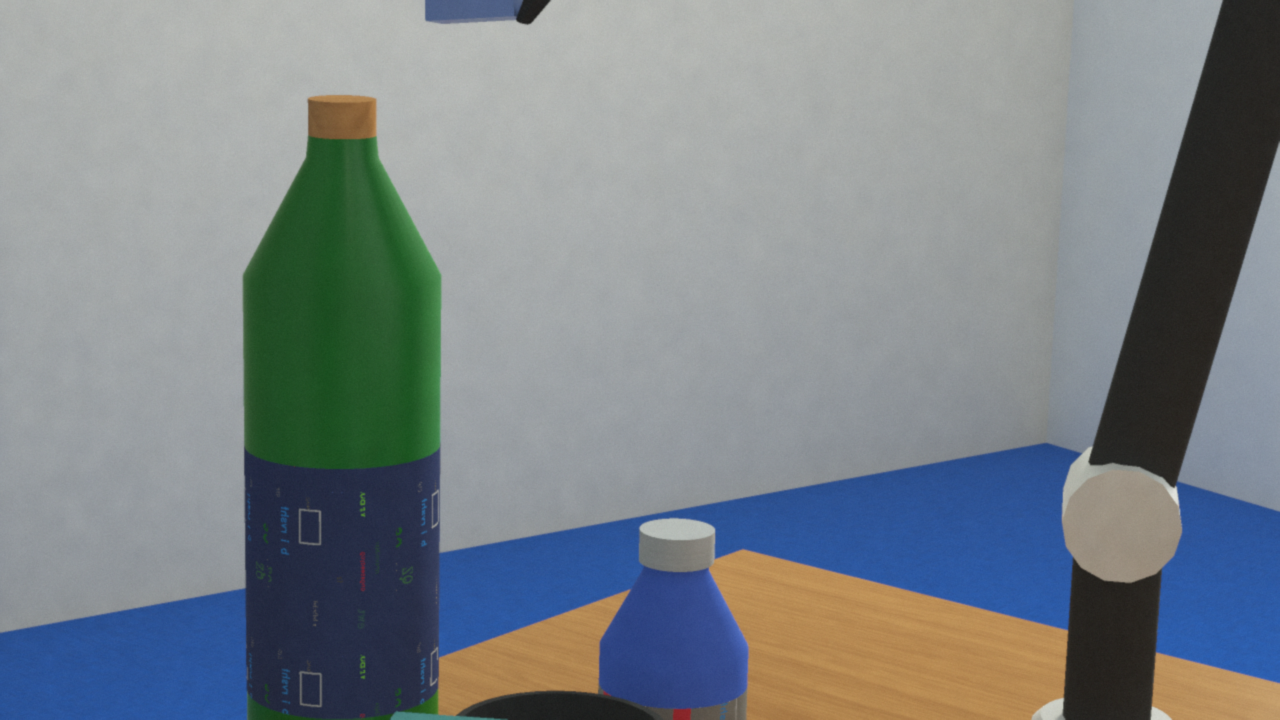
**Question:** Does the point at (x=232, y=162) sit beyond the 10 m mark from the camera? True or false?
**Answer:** false

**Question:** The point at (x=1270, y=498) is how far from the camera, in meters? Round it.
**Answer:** ~5.0 m

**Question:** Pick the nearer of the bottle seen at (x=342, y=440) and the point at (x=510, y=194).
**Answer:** the bottle seen at (x=342, y=440)

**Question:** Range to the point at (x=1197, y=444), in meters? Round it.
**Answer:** ~5.1 m

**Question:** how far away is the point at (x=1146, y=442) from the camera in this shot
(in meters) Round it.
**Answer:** ~1.1 m

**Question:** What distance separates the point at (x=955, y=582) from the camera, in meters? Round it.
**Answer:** ~4.4 m

